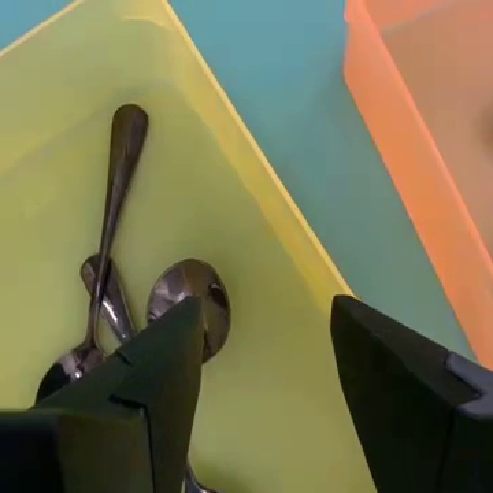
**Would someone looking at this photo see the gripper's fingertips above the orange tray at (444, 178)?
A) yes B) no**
B

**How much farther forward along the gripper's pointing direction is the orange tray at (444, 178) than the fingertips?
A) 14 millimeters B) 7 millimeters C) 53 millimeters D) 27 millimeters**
C

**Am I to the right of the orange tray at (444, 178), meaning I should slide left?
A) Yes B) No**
B

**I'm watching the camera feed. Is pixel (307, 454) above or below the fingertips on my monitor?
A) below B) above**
A

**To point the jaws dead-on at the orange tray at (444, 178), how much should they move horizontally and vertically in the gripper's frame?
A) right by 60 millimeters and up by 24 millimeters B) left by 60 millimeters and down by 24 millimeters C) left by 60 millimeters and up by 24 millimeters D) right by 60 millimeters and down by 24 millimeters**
A

